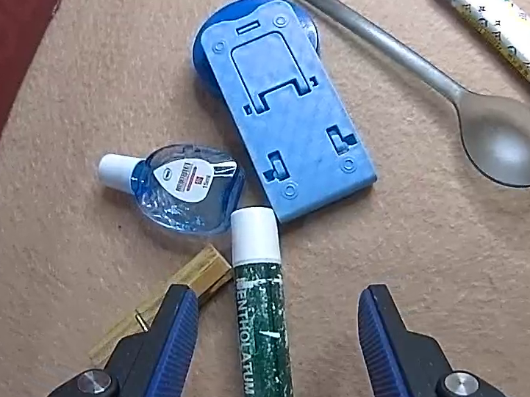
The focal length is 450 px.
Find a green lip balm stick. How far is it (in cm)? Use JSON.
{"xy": [264, 316], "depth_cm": 13.3}
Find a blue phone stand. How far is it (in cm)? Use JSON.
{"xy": [286, 109], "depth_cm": 15.3}
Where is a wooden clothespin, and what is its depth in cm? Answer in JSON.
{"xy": [198, 271], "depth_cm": 14.3}
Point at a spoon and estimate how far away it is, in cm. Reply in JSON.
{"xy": [433, 76], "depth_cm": 15.8}
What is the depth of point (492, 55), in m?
0.166
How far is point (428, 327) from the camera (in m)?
0.136
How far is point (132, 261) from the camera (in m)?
0.159
